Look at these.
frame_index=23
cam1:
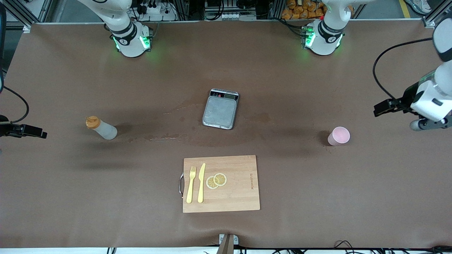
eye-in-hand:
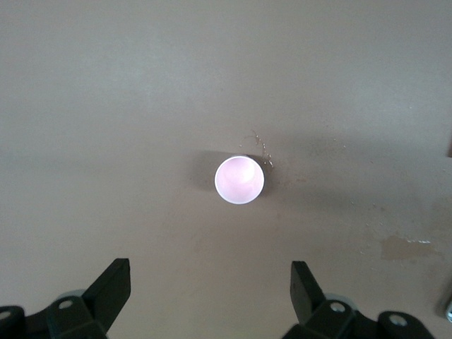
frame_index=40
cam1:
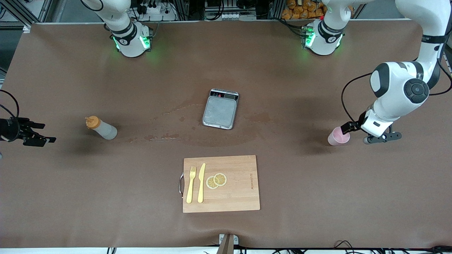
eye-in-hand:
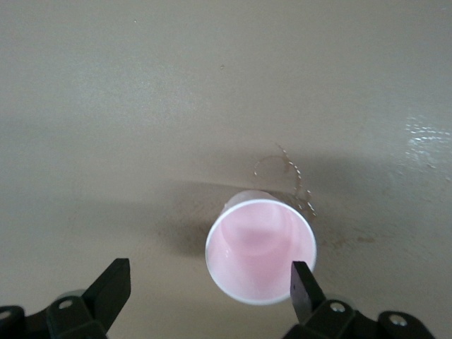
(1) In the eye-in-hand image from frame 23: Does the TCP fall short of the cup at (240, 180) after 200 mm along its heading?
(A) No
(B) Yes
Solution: (B) Yes
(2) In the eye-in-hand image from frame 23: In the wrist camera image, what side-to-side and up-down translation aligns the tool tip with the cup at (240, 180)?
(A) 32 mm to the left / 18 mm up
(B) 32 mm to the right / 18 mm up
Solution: (B) 32 mm to the right / 18 mm up
